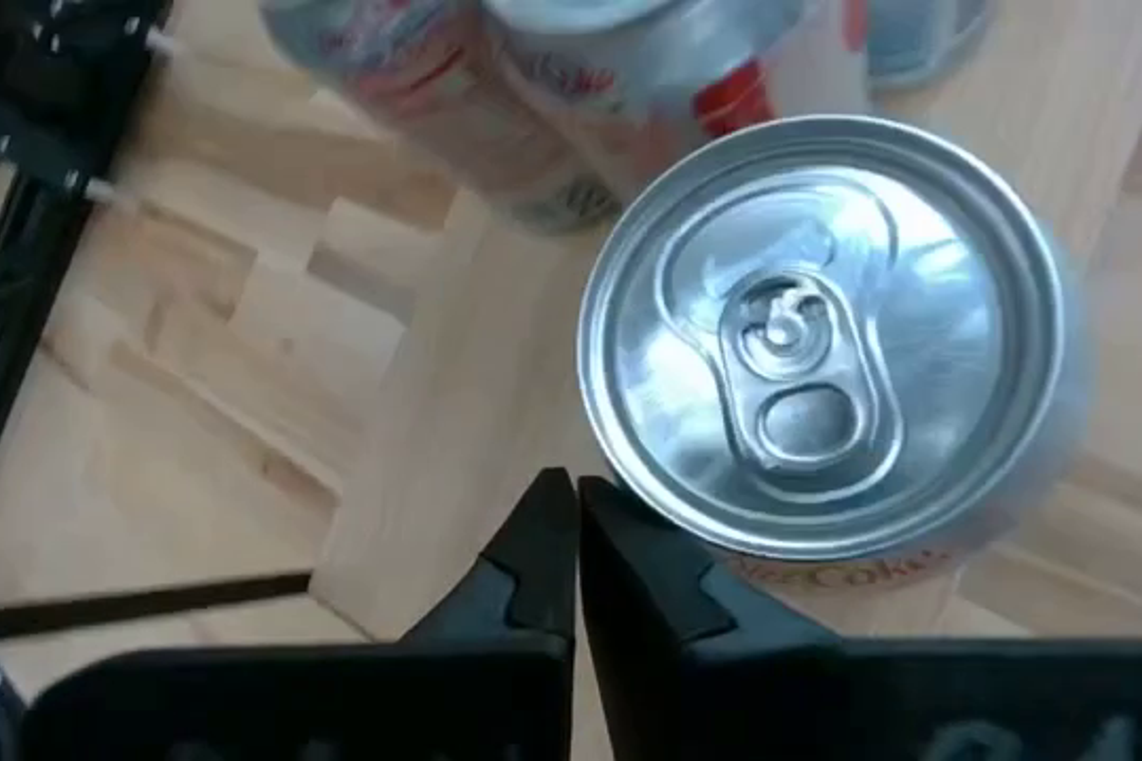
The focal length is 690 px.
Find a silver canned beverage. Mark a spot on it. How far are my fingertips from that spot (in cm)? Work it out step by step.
Where the fingertips would meet: pixel (590, 498), depth ≈ 10.9 cm
Silver canned beverage: pixel (834, 377), depth ≈ 8.2 cm
Forward = object depth - fingertip depth = 8.2 - 10.9 = -2.7 cm
Right of the fingertips ≈ 2.7 cm
Down from the fingertips ≈ -1.9 cm
Straight-line distance = sqrt(forward^2 + right^2 + down^2) = sqrt((-2.7)^2 + 2.7^2 + (-1.9)^2) = 4.3 cm
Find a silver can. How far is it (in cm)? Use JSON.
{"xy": [927, 32], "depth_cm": 17.0}
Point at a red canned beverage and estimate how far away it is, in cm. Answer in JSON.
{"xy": [650, 75], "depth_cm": 10.9}
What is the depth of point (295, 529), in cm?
33.9
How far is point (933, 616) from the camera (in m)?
0.17
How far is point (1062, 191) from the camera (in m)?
0.17
